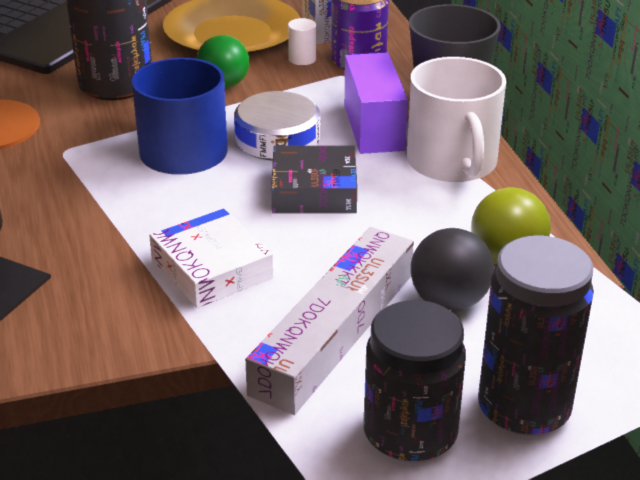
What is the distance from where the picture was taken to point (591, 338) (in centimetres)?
89.2

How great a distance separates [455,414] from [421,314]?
7.3 cm

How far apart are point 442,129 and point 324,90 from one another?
21.6 cm

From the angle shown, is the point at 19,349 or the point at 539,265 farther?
the point at 19,349

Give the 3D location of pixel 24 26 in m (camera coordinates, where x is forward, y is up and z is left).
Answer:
(1.324, 0.249, 0.344)

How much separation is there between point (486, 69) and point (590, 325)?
11.78 inches

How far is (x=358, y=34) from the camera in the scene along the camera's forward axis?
1.225 metres

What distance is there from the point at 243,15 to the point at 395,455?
0.736m

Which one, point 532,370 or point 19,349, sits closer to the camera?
point 532,370

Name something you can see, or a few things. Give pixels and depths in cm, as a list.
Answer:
- block [375, 103]: 108.6 cm
- box [314, 180]: 102.6 cm

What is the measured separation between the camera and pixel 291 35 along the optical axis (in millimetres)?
1255

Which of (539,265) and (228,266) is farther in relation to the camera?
(228,266)

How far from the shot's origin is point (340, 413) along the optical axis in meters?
0.824

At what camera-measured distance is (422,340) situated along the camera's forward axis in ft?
2.434

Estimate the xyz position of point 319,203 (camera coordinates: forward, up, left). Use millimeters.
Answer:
(1025, 33, 0)

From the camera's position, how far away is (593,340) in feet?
2.921

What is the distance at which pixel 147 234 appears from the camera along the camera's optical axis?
1005mm

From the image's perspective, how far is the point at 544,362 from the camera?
2.492ft
